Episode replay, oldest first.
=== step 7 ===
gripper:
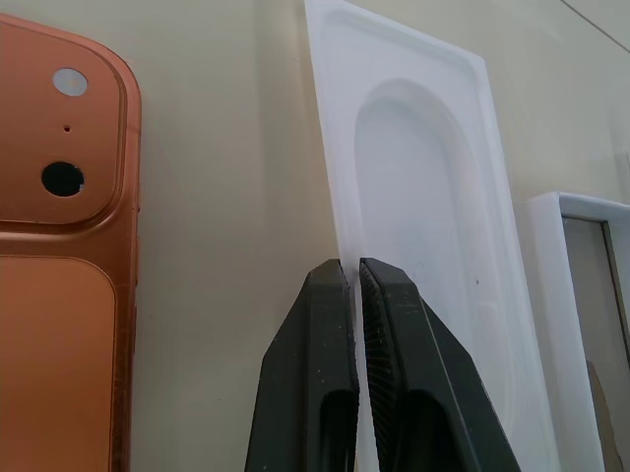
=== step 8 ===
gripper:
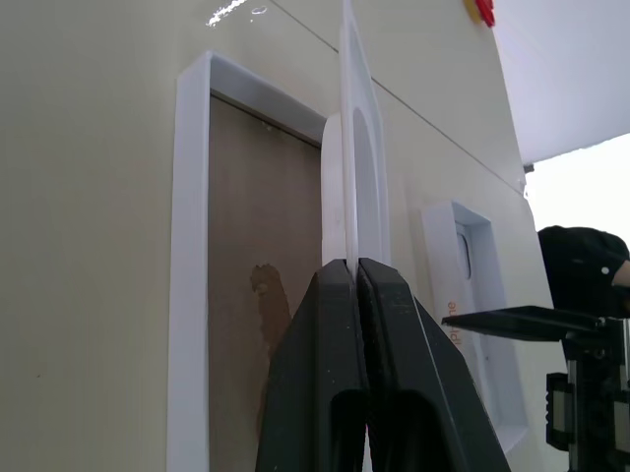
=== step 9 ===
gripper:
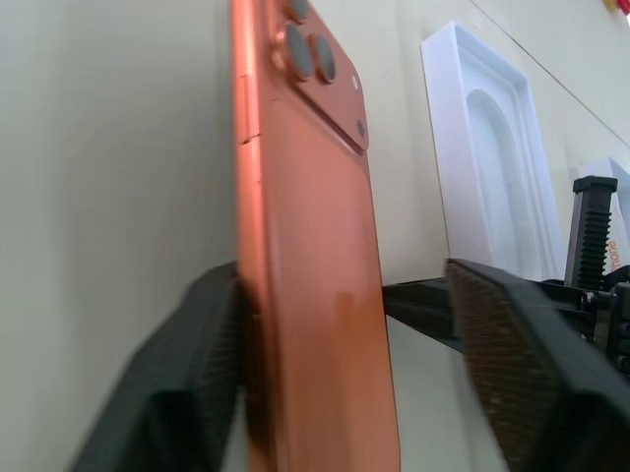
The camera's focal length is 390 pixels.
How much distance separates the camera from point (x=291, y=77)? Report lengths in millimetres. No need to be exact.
Maybe 111 mm.
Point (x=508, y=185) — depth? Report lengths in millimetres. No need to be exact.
Close to 267 mm.
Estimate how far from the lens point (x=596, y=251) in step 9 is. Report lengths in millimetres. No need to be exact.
Close to 184 mm.
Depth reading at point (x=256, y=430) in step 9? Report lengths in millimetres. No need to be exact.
Close to 75 mm.
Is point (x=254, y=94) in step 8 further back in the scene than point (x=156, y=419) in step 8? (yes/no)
Yes
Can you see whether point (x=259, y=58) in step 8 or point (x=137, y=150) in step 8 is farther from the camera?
Point (x=259, y=58) in step 8 is the more distant one.
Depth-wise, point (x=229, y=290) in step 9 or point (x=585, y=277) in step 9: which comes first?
Point (x=229, y=290) in step 9 is nearer.
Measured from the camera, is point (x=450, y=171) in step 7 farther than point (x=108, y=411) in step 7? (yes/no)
Yes
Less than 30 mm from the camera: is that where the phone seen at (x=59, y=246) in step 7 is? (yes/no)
No
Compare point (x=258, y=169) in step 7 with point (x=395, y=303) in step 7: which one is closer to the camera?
That would be point (x=395, y=303) in step 7.
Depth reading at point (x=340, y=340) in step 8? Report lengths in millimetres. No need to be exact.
Looks like 63 mm.
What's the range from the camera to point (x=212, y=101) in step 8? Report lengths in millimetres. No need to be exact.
The depth is 161 mm.
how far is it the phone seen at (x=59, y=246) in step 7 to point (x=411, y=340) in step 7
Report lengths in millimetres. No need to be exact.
69 mm or so.
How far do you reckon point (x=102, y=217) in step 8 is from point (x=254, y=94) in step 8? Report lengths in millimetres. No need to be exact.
They're about 84 mm apart.
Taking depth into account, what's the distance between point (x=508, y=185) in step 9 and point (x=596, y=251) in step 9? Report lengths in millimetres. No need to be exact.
Approximately 93 mm.
